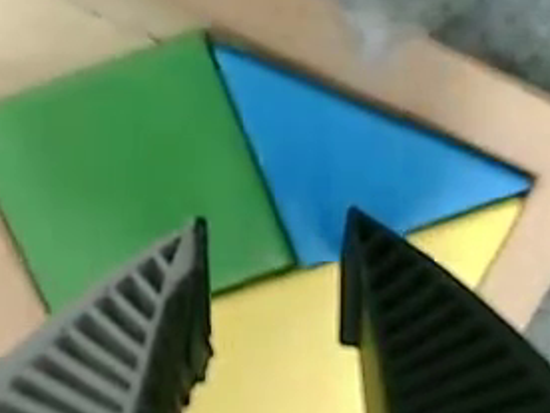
- estimated 3D distance, the square wooden tray near (431, 78) to the green square near (118, 164): 2 in
- range the blue triangle near (347, 164) to the point at (533, 100): 1 in
- the point at (465, 74) camera distance: 5 in
- sensor-to-blue triangle near (347, 164) distance: 5 in
